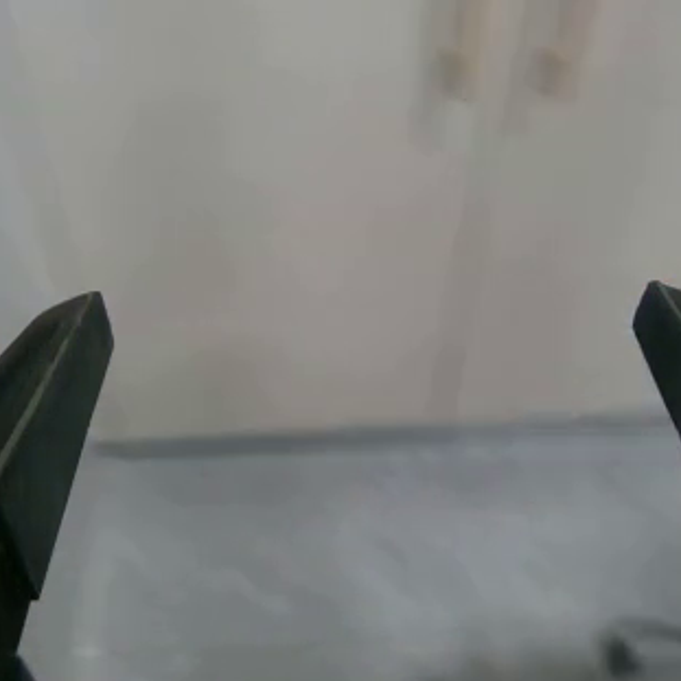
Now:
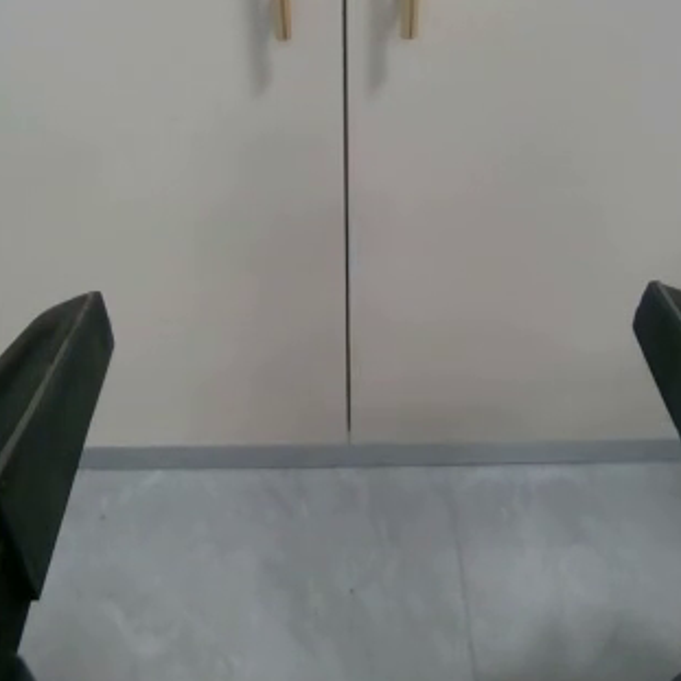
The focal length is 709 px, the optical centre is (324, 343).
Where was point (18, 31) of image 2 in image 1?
[243, 96]
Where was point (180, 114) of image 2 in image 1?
[358, 161]
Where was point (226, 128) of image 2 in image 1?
[392, 171]
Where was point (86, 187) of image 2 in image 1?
[266, 218]
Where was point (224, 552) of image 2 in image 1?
[327, 523]
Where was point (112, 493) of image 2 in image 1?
[217, 478]
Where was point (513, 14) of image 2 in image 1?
[626, 87]
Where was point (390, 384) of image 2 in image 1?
[477, 373]
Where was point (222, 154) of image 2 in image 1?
[383, 191]
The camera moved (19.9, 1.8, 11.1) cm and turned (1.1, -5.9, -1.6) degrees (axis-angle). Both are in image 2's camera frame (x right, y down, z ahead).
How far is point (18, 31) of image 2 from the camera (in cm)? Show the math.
Match in image 1: (243, 96)
Lens distortion: small
Without the rotation = (243, 96) rotated by (-1.1, 5.9, 1.6) degrees = (323, 111)
Shift in x = 323 − 18 = 305 px
Pixels from centre = 323 − 324 = -1 px
Depth = (focal length × move right − pixels from centre × move ahead) ÷ shift = (709 × 19.9 − (-1) × 11.1) ÷ 305 = (14109.1 − (-11.1)) ÷ 305 = 14120.2 ÷ 305 = 46.3 cm
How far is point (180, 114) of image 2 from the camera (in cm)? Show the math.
Match in image 1: (358, 161)
Lens distortion: small
Without the rotation = (358, 161) rotated by (-1.1, 5.9, 1.6) degrees = (436, 176)
Shift in x = 436 − 180 = 256 px
Pixels from centre = 436 − 324 = 112 px
Depth = (focal length × move right − pixels from centre × move ahead) ÷ shift = (709 × 19.9 − 112 × 11.1) ÷ 256 = (14109.1 − 1243.2) ÷ 256 = 12865.9 ÷ 256 = 50.3 cm
